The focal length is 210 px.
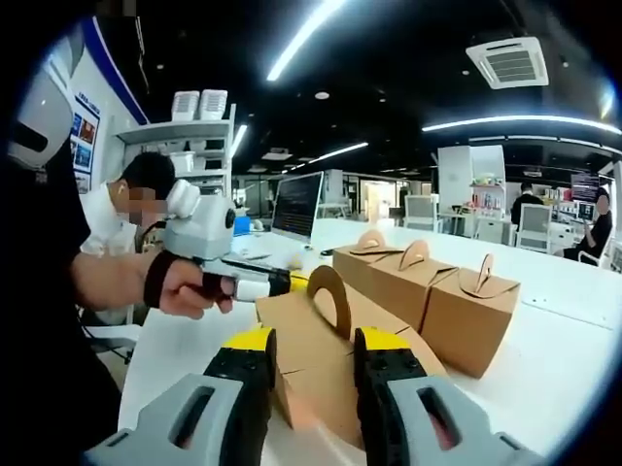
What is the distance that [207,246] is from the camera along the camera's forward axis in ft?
0.561

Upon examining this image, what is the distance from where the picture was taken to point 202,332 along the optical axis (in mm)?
227

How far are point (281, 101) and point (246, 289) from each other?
3.568 metres

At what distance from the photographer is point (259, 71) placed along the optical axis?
1.989 m

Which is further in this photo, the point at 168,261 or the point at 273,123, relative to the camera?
the point at 273,123

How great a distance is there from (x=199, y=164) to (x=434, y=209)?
342.9 cm

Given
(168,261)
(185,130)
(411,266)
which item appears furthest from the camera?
(185,130)

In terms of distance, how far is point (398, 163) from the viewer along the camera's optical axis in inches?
193.17

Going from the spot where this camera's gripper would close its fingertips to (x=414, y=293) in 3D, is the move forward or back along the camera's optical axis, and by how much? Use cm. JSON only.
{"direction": "forward", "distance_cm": 7.1}

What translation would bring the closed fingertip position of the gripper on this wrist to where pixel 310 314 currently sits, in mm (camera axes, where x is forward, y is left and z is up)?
(10, 14, -1)

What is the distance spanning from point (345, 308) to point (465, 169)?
16.801ft

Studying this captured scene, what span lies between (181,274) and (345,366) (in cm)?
16.6

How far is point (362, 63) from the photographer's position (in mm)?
1800

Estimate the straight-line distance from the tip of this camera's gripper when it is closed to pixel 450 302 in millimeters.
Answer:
126

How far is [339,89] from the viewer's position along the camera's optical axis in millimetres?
2496

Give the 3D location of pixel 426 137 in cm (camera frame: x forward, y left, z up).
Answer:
(381.4, -255.0, 222.9)

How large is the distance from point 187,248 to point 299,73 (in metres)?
2.885

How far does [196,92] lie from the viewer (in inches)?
61.14

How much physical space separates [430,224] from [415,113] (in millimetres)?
2156

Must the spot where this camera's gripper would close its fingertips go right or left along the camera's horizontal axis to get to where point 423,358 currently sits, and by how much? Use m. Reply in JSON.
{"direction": "right", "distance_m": 0.049}

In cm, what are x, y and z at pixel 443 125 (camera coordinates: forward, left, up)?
(292.8, -245.1, 207.4)

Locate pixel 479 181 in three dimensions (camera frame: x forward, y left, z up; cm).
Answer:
(269.5, -294.5, 95.7)

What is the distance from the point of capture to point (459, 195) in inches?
149.06

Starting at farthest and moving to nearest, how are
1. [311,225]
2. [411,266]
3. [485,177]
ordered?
[485,177], [311,225], [411,266]

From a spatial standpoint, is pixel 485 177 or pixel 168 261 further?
pixel 485 177

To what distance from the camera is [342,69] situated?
197.6 centimetres

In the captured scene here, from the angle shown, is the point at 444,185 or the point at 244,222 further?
the point at 444,185
